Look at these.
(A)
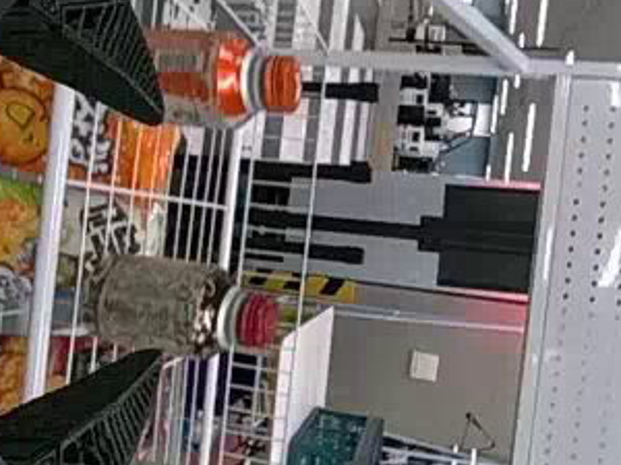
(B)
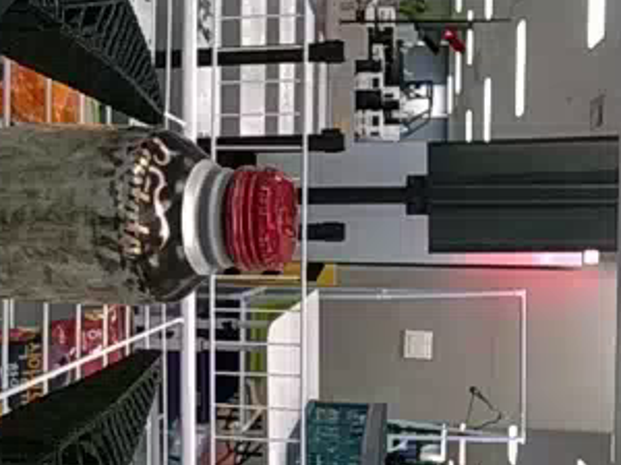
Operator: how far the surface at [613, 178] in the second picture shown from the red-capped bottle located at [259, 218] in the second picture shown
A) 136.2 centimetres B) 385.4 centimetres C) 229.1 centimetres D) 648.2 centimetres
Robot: A) 136.2 centimetres
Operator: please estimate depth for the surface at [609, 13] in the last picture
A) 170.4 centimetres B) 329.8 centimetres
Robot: B) 329.8 centimetres
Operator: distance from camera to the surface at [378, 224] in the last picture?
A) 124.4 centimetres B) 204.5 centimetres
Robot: B) 204.5 centimetres
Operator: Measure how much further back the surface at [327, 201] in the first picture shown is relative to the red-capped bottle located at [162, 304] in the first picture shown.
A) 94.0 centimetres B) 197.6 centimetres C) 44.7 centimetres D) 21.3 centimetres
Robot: B) 197.6 centimetres
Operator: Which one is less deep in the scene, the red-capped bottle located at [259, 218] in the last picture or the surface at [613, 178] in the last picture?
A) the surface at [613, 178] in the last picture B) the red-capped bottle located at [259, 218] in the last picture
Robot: B) the red-capped bottle located at [259, 218] in the last picture
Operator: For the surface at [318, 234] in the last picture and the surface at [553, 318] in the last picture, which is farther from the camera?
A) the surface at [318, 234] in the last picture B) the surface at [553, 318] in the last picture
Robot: B) the surface at [553, 318] in the last picture
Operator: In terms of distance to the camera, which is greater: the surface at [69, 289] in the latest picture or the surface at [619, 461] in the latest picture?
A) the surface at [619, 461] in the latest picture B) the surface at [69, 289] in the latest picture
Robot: A) the surface at [619, 461] in the latest picture
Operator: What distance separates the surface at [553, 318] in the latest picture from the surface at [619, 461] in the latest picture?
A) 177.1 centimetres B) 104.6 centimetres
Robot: A) 177.1 centimetres
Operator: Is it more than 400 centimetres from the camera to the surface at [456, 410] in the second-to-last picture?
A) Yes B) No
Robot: B) No
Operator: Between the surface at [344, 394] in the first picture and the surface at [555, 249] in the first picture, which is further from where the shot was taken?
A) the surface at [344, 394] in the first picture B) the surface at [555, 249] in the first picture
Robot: A) the surface at [344, 394] in the first picture
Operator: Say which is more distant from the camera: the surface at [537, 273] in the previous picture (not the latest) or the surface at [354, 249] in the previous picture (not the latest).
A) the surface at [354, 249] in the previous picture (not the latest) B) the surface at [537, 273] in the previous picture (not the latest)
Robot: A) the surface at [354, 249] in the previous picture (not the latest)
